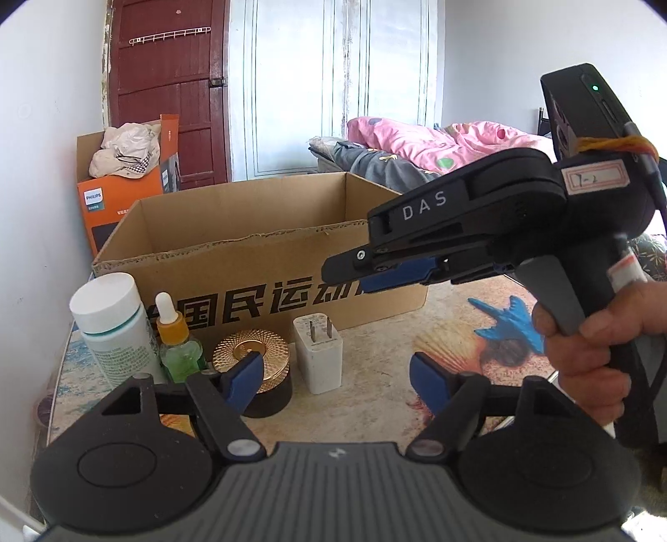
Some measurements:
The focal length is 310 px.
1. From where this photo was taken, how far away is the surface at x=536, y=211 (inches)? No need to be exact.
4 in.
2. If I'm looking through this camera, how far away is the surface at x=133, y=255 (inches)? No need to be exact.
11 in.
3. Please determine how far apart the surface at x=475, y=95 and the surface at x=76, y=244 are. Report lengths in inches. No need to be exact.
126 in.
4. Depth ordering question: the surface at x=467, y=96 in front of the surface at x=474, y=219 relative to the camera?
No.
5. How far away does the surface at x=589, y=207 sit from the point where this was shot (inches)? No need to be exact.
3 in.
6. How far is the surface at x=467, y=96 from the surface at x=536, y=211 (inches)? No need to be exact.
122 in.
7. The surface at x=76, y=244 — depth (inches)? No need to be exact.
42 in.
